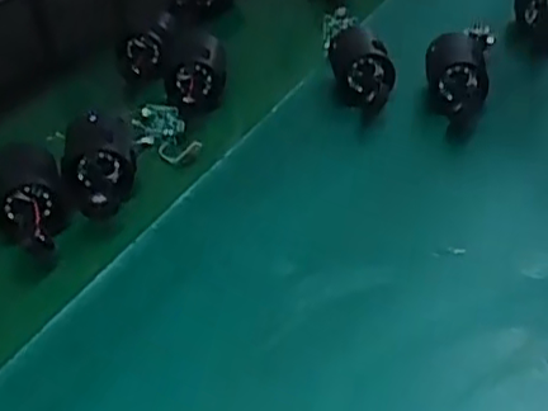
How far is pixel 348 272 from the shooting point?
0.537m

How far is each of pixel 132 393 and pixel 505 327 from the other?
0.237m

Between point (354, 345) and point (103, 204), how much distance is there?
0.231 m

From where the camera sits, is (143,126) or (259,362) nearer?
(259,362)

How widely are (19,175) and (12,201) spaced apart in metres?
0.021

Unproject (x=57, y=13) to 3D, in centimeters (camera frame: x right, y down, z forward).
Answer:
(-32.9, -29.3, 116.4)

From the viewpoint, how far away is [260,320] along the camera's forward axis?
20.04 inches

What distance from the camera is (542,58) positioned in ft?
2.553

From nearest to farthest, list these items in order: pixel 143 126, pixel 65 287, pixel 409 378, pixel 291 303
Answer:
pixel 409 378 < pixel 291 303 < pixel 65 287 < pixel 143 126

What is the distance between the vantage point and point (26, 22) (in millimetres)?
1154

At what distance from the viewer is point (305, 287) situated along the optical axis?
1.729 feet

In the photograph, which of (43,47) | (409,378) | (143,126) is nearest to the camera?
(409,378)

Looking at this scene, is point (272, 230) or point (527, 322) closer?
point (527, 322)

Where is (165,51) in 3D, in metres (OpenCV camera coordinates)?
(-0.118, -0.168, 0.825)

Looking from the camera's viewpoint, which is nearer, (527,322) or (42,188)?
(527,322)

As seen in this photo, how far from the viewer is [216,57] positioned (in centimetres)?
76.3

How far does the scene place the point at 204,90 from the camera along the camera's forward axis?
0.764 meters

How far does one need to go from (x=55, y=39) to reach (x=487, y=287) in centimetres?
88.0

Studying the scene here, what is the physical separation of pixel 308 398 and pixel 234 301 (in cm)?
10.9

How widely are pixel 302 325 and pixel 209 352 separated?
0.206 feet

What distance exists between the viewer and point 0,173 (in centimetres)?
61.3

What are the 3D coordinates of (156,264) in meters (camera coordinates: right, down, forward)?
(-0.087, 0.044, 0.564)

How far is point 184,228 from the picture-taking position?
599 millimetres
